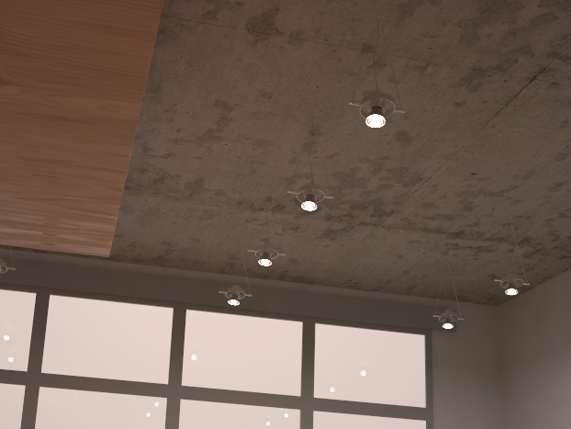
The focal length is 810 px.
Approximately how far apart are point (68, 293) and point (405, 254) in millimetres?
2450

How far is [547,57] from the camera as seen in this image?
3.62 meters

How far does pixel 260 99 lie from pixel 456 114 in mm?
940

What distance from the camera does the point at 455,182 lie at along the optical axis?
4718 mm

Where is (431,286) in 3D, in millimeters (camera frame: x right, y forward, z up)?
(1133, 6396, -561)

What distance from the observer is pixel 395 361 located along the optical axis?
6378 millimetres

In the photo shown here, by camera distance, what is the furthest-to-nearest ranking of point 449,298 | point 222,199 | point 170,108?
1. point 449,298
2. point 222,199
3. point 170,108

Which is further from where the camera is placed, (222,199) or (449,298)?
(449,298)

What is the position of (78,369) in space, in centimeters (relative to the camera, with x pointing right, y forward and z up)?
(-149, 567, -111)

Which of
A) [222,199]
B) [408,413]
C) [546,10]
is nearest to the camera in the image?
[546,10]

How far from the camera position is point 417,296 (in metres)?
6.64

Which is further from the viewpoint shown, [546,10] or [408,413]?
[408,413]

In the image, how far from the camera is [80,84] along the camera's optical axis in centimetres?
238

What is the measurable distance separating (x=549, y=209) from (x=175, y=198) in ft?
7.36

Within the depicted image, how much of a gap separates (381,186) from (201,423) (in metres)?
2.25

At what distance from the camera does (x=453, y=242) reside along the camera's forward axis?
5.56 metres

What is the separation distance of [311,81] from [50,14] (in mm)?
1850

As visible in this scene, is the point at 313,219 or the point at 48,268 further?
the point at 48,268

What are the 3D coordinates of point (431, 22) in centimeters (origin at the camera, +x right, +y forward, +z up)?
(57, 341, 75)

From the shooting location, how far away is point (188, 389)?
5.83 metres

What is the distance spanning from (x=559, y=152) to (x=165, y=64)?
6.85 ft

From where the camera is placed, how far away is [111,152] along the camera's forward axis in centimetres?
276

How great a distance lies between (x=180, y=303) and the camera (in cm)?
606
